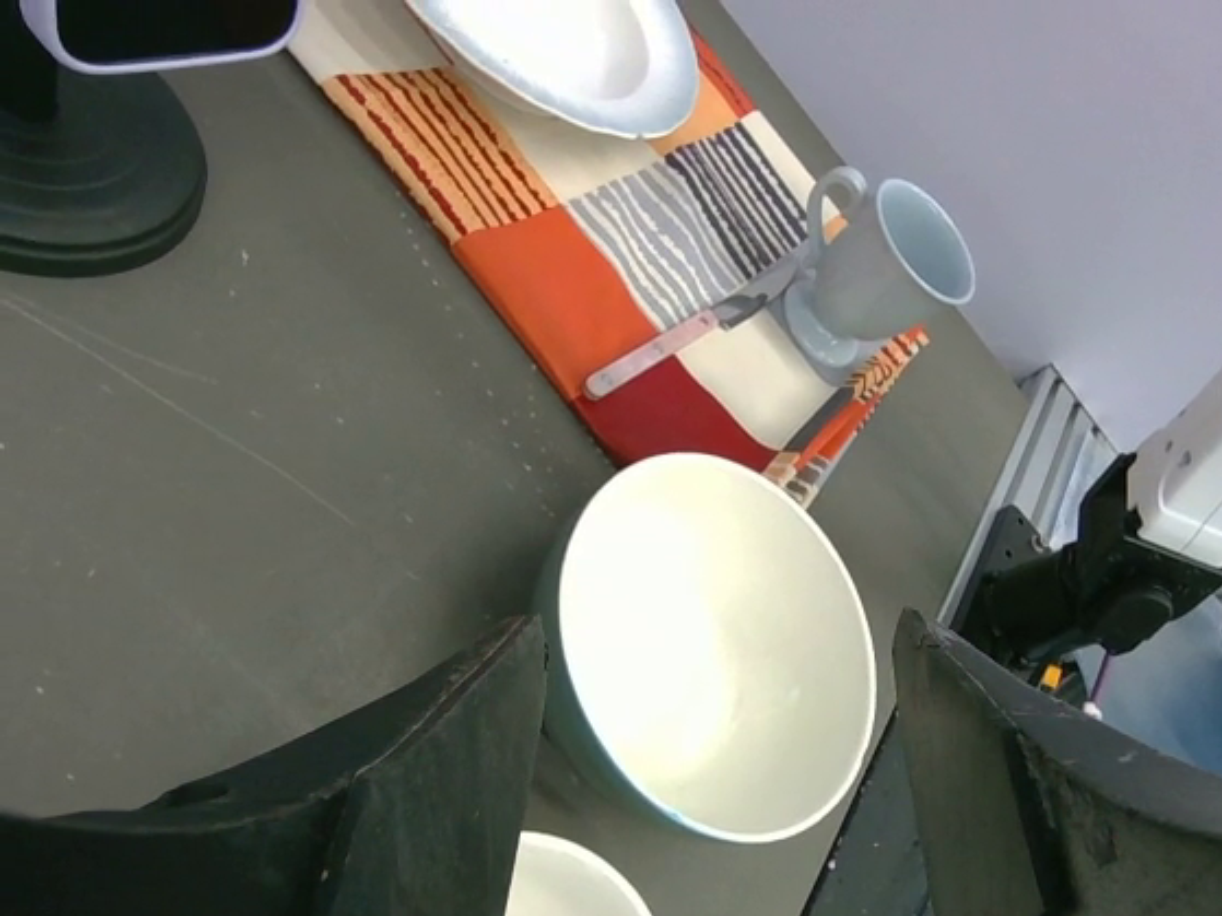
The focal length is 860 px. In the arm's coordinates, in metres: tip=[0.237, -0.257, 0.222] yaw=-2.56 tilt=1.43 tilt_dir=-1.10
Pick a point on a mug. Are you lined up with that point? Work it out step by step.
Mug: at (871, 283)
Where the gripper would land if lowered vertically: (371, 823)
Error right in the picture ~ 0.206 m
Error up in the picture ~ 0.318 m
Picture right, in the arm's axes = (cos(yaw), sin(yaw)) = (cos(-2.56), sin(-2.56)) = (-0.836, -0.549)
Picture up, in the arm's axes = (-sin(yaw), cos(yaw)) = (0.549, -0.836)
Move = error right * picture right + error up * picture up = 0.206 * (-0.836, -0.549) + 0.318 * (0.549, -0.836) = (0.002, -0.379) m
New position = tip + move = (0.237, -0.257) + (0.002, -0.379) = (0.239, -0.636) m
Length of the move = sqrt(0.002**2 + (-0.379)**2) = 0.379 m
Lined up (within 0.02 m)? 0.379 >= 0.02, so no
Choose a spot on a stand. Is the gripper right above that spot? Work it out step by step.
Stand: at (103, 169)
Where the gripper would land if lowered vertically: (371, 823)
Error right in the picture ~ -0.147 m
Error up in the picture ~ 0.207 m
Picture right, in the arm's axes = (cos(yaw), sin(yaw)) = (cos(-2.56), sin(-2.56)) = (-0.836, -0.549)
Picture up, in the arm's axes = (-sin(yaw), cos(yaw)) = (0.549, -0.836)
Move = error right * picture right + error up * picture up = -0.147 * (-0.836, -0.549) + 0.207 * (0.549, -0.836) = (0.237, -0.092) m
New position = tip + move = (0.237, -0.257) + (0.237, -0.092) = (0.474, -0.349) m
Length of the move = sqrt(0.237**2 + (-0.092)**2) = 0.254 m
Lined up (within 0.02 m)? 0.254 >= 0.02, so no
